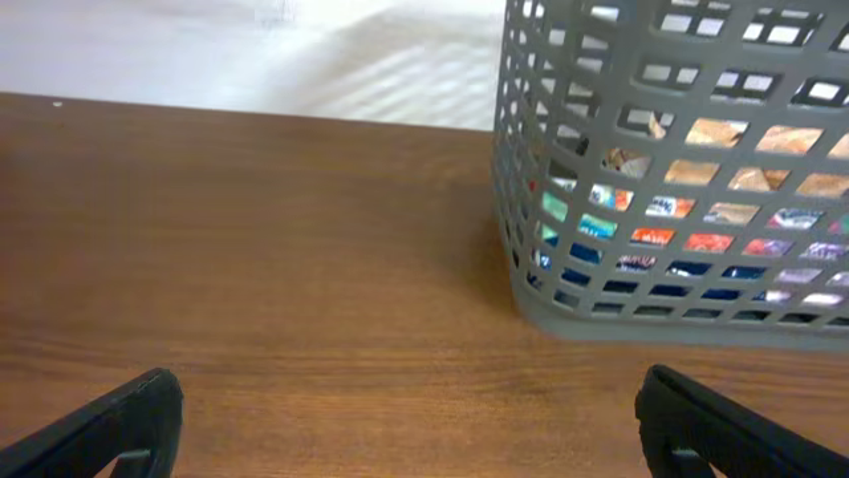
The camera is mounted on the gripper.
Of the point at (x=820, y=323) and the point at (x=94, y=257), the point at (x=820, y=323) is higher.
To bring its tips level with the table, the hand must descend 7 inches.
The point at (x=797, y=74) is 9 inches above the table.
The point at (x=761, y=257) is 4 inches above the table.
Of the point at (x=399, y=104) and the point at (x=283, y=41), the point at (x=283, y=41) is higher.
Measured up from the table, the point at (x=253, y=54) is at 3 inches.
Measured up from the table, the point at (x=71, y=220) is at 0 inches.
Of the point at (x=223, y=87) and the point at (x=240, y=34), the point at (x=223, y=87) is lower.
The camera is 10 inches above the table.
